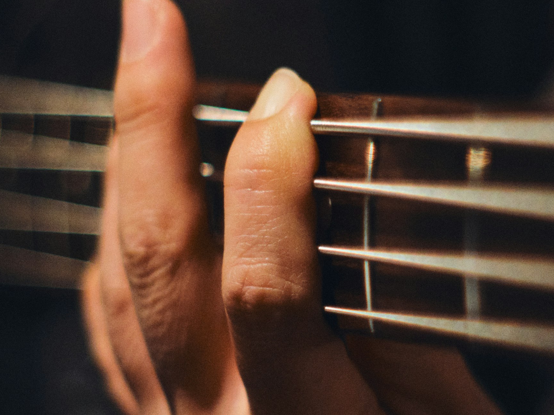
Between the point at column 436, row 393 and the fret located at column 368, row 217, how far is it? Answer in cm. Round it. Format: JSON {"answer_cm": 5}
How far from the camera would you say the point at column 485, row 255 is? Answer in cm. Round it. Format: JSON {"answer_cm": 18}
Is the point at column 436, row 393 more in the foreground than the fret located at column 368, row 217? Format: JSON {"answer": false}
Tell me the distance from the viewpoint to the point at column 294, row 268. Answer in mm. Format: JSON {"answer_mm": 177}
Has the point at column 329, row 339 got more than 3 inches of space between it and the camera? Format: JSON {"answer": true}
